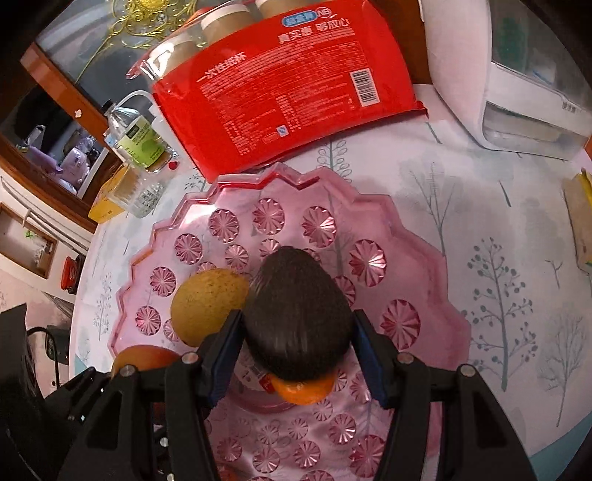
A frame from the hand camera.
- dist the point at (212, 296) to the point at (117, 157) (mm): 598
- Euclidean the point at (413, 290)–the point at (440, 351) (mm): 36
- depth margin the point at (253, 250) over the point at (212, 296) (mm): 55
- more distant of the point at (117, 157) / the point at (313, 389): point at (117, 157)
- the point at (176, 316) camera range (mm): 139
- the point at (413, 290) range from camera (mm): 108
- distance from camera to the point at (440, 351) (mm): 86
